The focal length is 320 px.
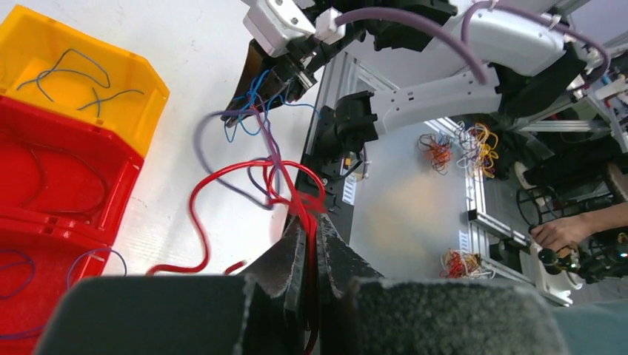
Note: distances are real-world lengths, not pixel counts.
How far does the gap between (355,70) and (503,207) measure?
8.055 feet

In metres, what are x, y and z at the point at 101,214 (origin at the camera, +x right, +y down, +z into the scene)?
(-0.255, 0.039, 0.372)

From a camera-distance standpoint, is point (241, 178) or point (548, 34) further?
point (241, 178)

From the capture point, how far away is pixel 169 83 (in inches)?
20.68

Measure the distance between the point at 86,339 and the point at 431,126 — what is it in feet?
3.21

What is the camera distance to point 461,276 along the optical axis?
705 millimetres

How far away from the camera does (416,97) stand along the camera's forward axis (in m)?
0.50

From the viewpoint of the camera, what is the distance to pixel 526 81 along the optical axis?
42.1 cm

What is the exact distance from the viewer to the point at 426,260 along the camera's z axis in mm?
717

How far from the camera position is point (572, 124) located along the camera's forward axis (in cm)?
261.5

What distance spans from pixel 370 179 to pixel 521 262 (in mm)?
587

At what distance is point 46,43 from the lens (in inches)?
15.90

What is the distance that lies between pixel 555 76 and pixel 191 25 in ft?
1.93

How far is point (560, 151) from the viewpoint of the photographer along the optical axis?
2.90 meters

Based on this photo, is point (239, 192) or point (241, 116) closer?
point (241, 116)

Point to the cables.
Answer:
(266, 159)

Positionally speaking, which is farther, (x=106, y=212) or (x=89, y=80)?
(x=89, y=80)

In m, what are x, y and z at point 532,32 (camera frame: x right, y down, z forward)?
(0.244, -0.169, 0.362)
